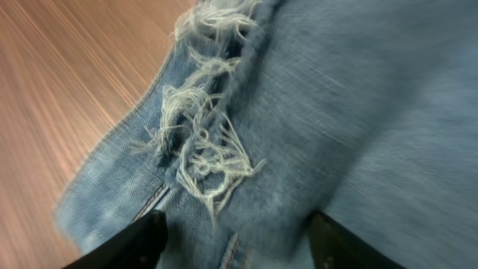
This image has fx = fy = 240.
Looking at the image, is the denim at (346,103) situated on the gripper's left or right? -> right
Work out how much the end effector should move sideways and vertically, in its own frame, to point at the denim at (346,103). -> 5.7 centimetres right and 3.3 centimetres up
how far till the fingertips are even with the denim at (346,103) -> 5.0 centimetres
